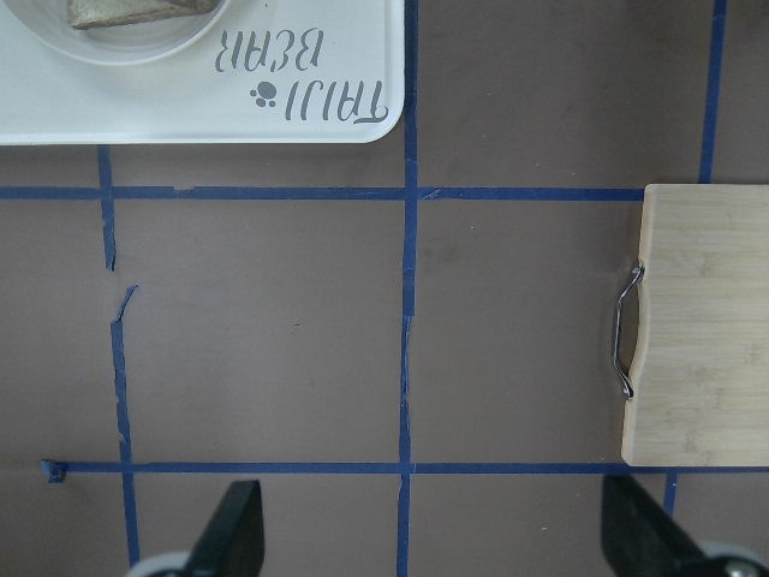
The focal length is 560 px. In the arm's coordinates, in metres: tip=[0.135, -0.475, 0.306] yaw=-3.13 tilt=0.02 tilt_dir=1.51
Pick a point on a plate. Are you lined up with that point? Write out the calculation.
Plate: pixel (150, 41)
Where the gripper would land: (403, 314)
Gap right in the picture ≈ -0.191 m
Gap up in the picture ≈ 0.219 m
Picture right, in the arm's axes = (cos(yaw), sin(yaw)) = (cos(-3.13), sin(-3.13)) = (-1.000, -0.012)
Picture up, in the arm's axes = (-sin(yaw), cos(yaw)) = (0.012, -1.000)
Move = gap right * picture right + gap up * picture up = -0.191 * (-1.000, -0.012) + 0.219 * (0.012, -1.000) = (0.194, -0.217) m
New position = tip + move = (0.135, -0.475) + (0.194, -0.217) = (0.329, -0.692) m
Distance to move = sqrt(0.194^2 + (-0.217)^2) = 0.291 m
Lined up (within 0.02 m)? 0.291 >= 0.02, so no
